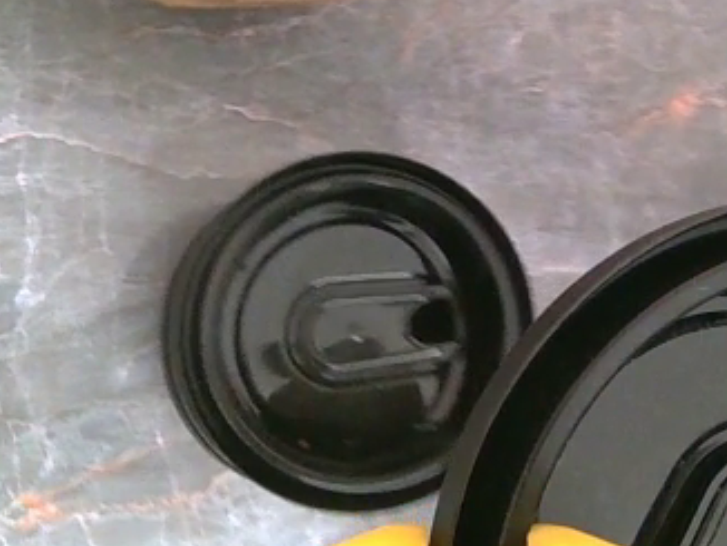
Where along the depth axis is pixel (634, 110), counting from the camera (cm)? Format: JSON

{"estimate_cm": 33.4}

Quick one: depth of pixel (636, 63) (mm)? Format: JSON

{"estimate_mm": 335}

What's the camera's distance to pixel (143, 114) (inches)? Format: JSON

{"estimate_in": 10.3}

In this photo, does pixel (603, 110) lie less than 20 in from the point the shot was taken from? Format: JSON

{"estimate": true}

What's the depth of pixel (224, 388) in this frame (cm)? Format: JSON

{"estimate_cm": 21.3}

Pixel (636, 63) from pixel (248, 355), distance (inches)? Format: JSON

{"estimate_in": 8.0}

